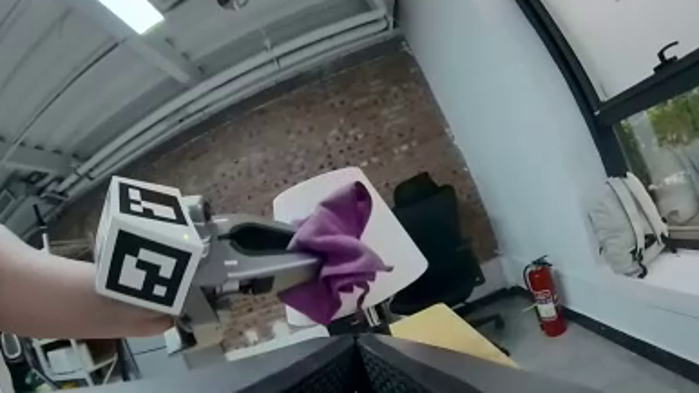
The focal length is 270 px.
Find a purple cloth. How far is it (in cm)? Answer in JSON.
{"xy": [330, 232], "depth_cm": 26.4}
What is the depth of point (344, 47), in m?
2.31
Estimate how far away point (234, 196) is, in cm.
232.3
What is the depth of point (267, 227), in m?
0.28
